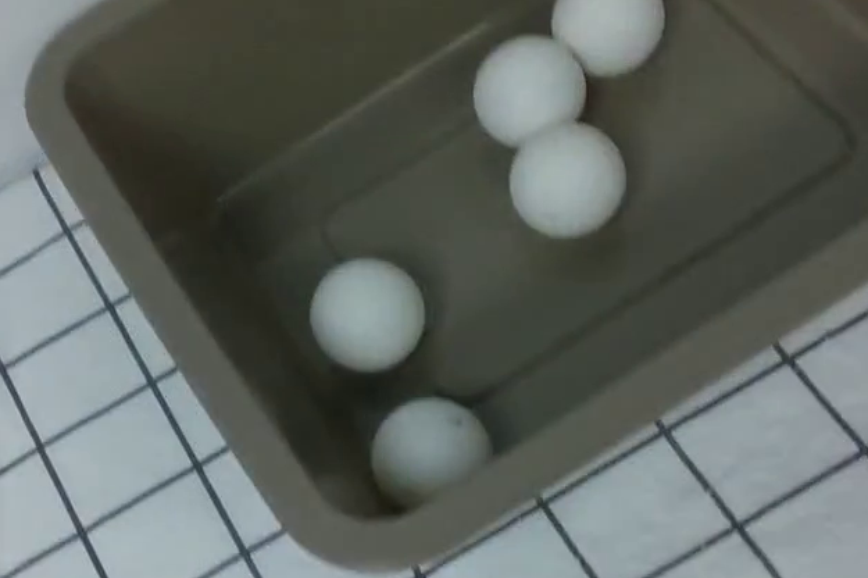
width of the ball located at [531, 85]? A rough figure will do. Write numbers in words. Four centimetres.
